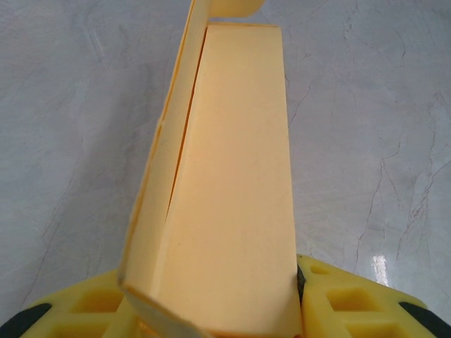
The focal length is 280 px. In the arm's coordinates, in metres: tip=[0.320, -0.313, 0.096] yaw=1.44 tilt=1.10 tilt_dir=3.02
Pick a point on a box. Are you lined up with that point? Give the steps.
Box: at (232, 212)
Going straight down, the gripper lands at: (223, 274)
Error right in the image ≈ 0.003 m
Error up in the image ≈ 0.010 m
Image right, in the arm's axes = (cos(yaw), sin(yaw)) = (cos(1.44), sin(1.44)) = (0.130, 0.991)
Image up, in the arm's axes = (-sin(yaw), cos(yaw)) = (-0.991, 0.130)
Move = error right × image right + error up × image up = 0.003 × (0.130, 0.991) + 0.010 × (-0.991, 0.130) = (-0.010, 0.004) m
Target = tip + move = (0.320, -0.313) + (-0.010, 0.004) = (0.310, -0.309) m
Distance to move = √((-0.010)² + 0.004²) = 0.011 m
Lined up (within 0.02 m)? 0.011 < 0.02, so yes
